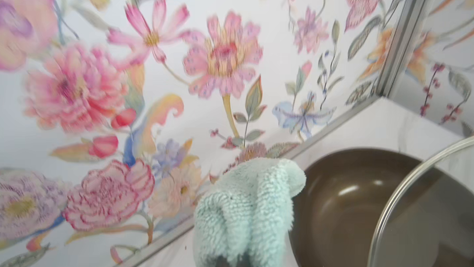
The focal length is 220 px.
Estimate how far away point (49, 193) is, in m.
0.33
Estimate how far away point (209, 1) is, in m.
0.31
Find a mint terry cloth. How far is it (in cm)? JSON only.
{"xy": [245, 209], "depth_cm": 9.7}
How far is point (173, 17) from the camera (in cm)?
29.7
